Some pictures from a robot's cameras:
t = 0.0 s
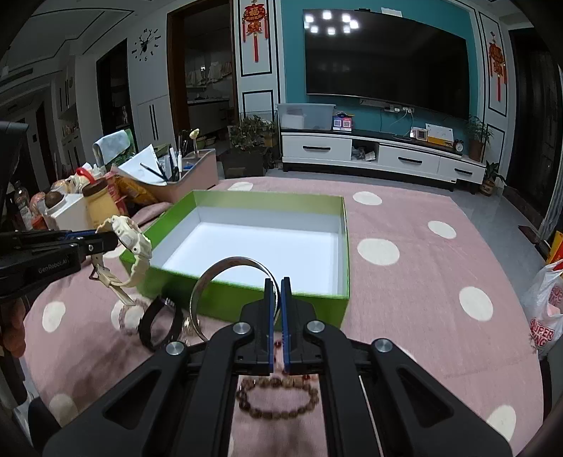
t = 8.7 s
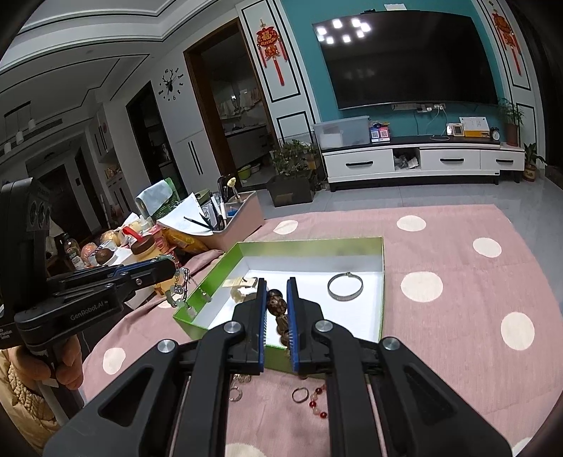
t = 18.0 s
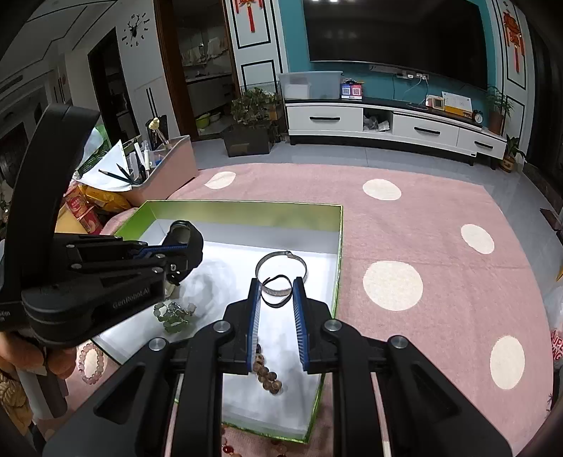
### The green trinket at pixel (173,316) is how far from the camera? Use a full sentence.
The green trinket at pixel (173,316) sits 20.6 cm from the camera.

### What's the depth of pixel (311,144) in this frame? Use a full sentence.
The distance from the camera to pixel (311,144) is 174.2 cm.

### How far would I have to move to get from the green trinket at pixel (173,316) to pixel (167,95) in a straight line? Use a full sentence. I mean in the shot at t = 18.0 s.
In the real scene, the green trinket at pixel (173,316) and pixel (167,95) are separated by 270.6 cm, point to point.

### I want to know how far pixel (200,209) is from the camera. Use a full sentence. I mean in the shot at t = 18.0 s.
The distance from the camera to pixel (200,209) comes out to 26.5 cm.

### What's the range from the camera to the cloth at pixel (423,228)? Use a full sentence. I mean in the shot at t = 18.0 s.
The z-distance from the camera to the cloth at pixel (423,228) is 27.6 cm.

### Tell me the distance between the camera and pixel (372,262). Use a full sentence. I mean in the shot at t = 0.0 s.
Pixel (372,262) lies at roughly 31.5 cm from the camera.

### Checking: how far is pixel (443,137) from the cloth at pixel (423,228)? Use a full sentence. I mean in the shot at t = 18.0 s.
A straight line from pixel (443,137) to the cloth at pixel (423,228) would be 164.6 cm long.

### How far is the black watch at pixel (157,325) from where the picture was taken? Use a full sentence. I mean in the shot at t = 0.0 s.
In camera coordinates, the black watch at pixel (157,325) has a depth of 22.5 cm.

